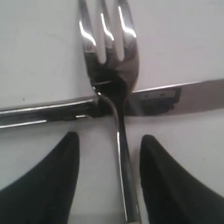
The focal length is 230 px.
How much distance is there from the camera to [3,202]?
6.8 cm

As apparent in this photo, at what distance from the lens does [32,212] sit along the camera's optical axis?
0.067 meters

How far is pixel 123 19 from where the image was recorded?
102 mm

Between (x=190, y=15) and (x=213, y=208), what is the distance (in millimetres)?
81

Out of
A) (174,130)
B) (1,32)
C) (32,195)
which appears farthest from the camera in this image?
(174,130)

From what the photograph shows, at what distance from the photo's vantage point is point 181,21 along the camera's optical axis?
10.5 centimetres

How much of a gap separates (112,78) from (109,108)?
0.015 metres

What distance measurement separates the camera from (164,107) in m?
0.118

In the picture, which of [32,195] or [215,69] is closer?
[32,195]

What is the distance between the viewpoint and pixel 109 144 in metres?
0.122

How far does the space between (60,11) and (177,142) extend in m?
0.089

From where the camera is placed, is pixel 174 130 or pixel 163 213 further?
pixel 174 130

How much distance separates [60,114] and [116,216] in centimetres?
7.0

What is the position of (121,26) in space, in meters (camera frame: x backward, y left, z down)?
(-0.103, -0.004, -0.039)

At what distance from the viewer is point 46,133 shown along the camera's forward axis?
0.381 ft

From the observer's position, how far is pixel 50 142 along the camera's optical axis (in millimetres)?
118

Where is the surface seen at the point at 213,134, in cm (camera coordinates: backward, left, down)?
(-12.8, -5.6, 1.2)
